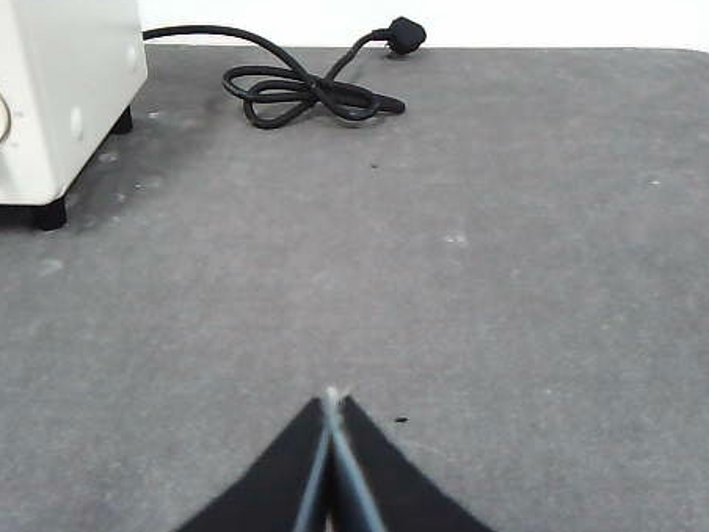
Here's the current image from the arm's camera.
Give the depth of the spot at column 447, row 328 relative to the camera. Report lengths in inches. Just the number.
13.6
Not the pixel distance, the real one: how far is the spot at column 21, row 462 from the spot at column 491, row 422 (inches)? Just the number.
7.3
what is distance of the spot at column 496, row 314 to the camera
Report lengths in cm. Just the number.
35.6
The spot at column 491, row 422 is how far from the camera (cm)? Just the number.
29.3
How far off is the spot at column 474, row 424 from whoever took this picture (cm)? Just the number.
29.2
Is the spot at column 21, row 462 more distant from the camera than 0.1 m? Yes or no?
Yes.
